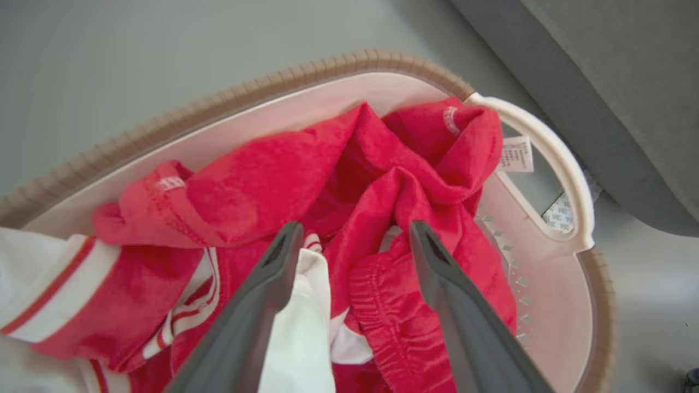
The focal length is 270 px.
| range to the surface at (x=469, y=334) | 6 centimetres |
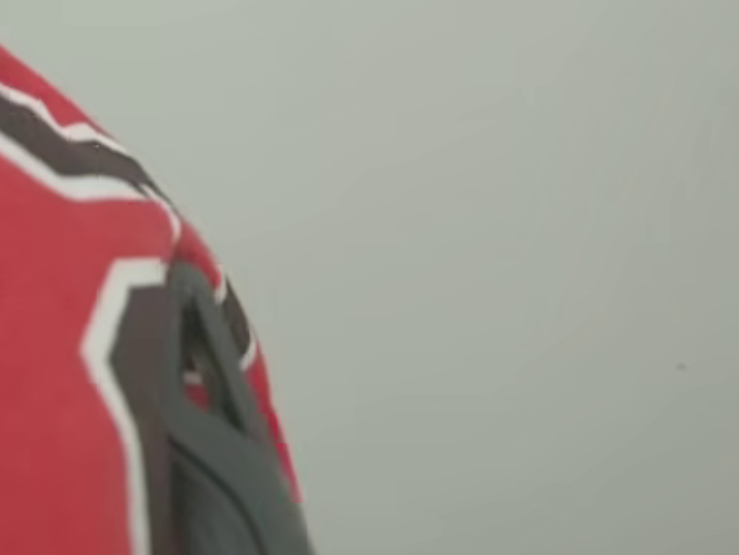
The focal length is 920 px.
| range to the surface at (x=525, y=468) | 62 centimetres |
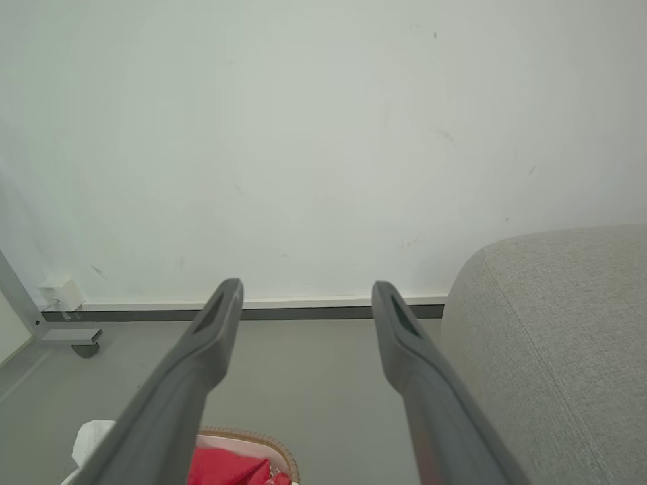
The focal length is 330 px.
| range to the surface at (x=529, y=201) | 67 centimetres |
